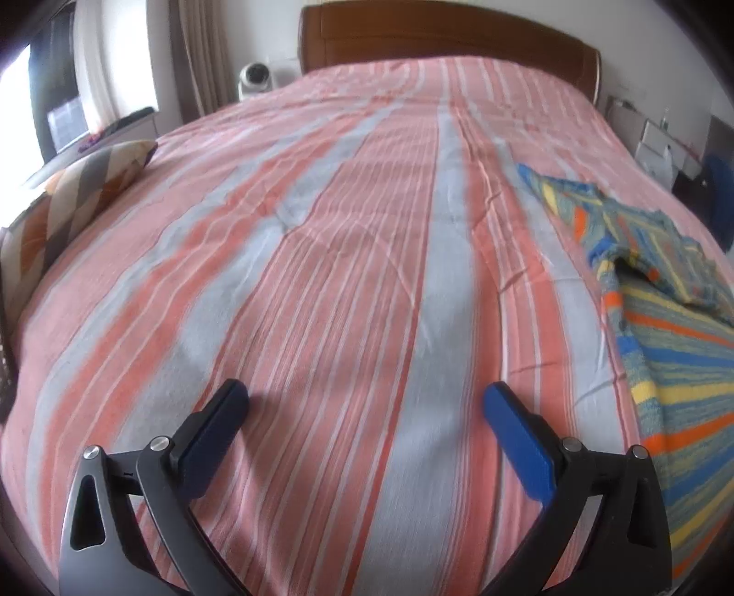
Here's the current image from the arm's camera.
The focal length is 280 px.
depth from camera for pixel (481, 291)
[cm] Tell me briefly. Answer: The camera is 13.1 cm from pixel (481, 291).
distance from camera to pixel (178, 244) in cm? Tell me briefly. Answer: Somewhere near 16.5 cm.
camera to pixel (362, 66) distance pls
[cm] Tell me briefly. Answer: Roughly 112.4 cm.
Estimate the distance from the camera to pixel (463, 245). [cm] Tell me briefly. Answer: Maybe 15.5 cm.
depth check: pixel (264, 460) beyond pixel (511, 289)? Answer: No
Need depth of pixel (259, 463) from the camera. [cm] Tell me briefly. Answer: Maybe 8.1 cm.
